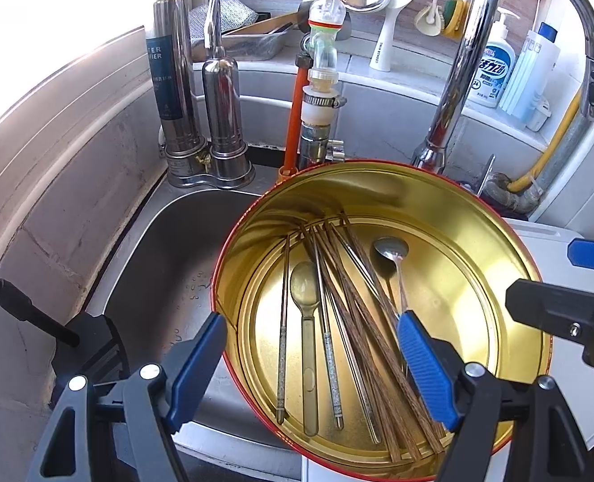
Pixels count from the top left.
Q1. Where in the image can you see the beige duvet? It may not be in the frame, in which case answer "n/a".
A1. n/a

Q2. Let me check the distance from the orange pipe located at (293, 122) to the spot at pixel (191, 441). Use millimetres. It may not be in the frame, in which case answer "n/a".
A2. 376 millimeters

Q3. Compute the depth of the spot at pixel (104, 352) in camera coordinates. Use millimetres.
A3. 222 millimeters

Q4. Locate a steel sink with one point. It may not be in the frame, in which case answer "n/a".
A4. (157, 266)

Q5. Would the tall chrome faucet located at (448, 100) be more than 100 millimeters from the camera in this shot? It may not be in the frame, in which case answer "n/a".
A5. yes

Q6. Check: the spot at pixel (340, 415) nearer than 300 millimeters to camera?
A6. yes

